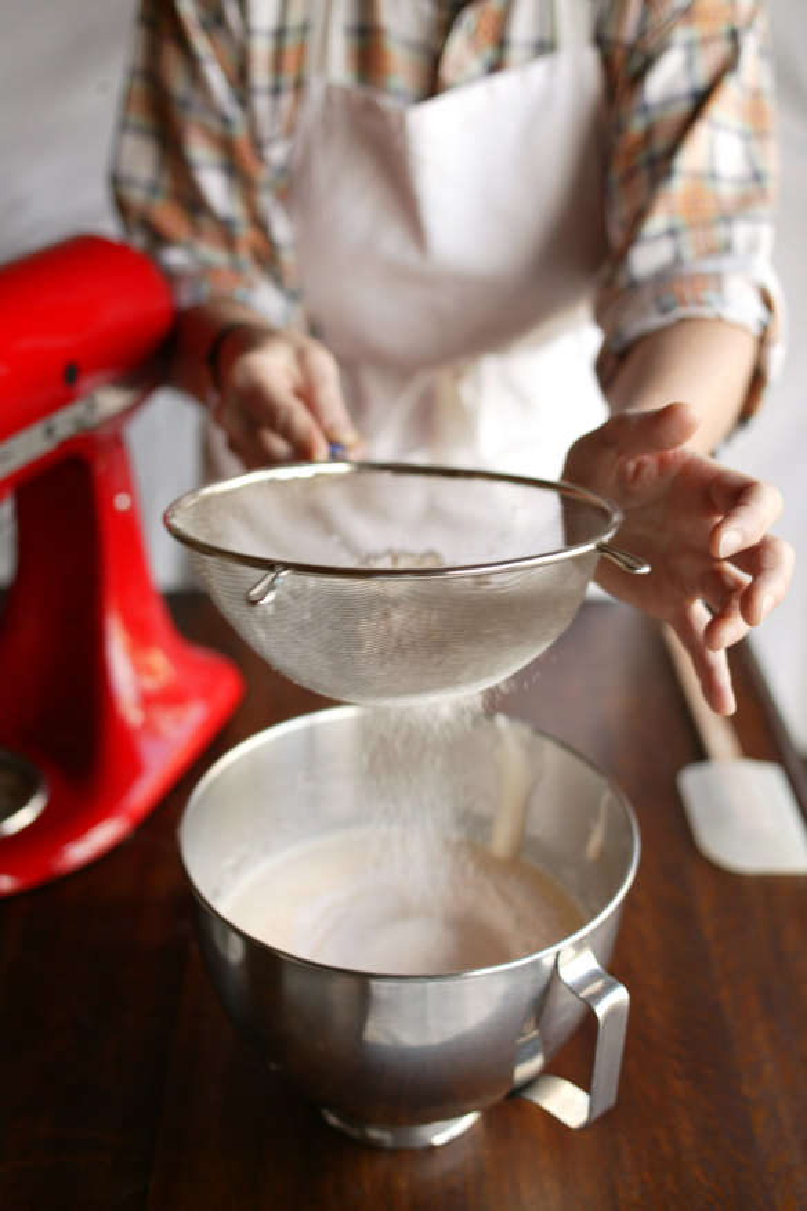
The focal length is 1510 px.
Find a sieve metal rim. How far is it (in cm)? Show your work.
Position in the image: (387, 574)
Edges: (163, 520), (619, 524)
Size in the image = √((619 − 163)² + (524 − 520)²) = 456 px
Actual size ≈ 19.6 cm
Distance from the camera = focal length × actual size ÷ size in the image = 1510 × 19.6 ÷ 456 = 64.9 cm
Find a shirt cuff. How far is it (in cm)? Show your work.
Position in the image: (699, 304)
Edges: (597, 317), (782, 321)
Size in the image = √((782 − 597)² + (321 − 317)²) = 185 px
Actual size ≈ 11.5 cm
Distance from the camera = focal length × actual size ÷ size in the image = 1510 × 11.5 ÷ 185 = 93.9 cm
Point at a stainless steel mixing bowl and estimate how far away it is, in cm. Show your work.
Position in the image: (408, 1018)
Edges: (275, 727), (574, 1125)
Size in the image = √((574 − 275)² + (1125 − 727)²) = 498 px
Actual size ≈ 21.3 cm
Distance from the camera = focal length × actual size ÷ size in the image = 1510 × 21.3 ÷ 498 = 64.6 cm
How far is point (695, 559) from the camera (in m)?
0.70
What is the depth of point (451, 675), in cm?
70.8
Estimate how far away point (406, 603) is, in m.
0.68
